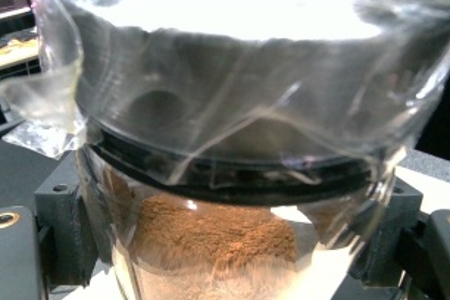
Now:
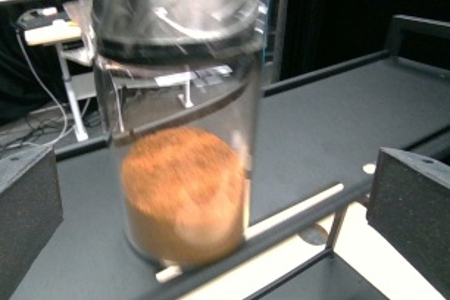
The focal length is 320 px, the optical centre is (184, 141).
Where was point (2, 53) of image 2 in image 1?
out of view
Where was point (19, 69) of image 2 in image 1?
out of view
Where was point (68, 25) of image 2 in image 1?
out of view
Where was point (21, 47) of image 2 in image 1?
out of view
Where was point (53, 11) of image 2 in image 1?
out of view
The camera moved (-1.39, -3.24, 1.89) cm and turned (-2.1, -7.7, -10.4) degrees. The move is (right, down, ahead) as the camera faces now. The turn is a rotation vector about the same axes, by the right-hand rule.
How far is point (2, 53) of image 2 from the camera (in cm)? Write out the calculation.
Match in image 1: out of view, so can't triangulate
Depth by eye ≈ 172.3 cm
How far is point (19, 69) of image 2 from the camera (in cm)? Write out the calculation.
Match in image 1: out of view, so can't triangulate
Depth by eye ≈ 179.8 cm
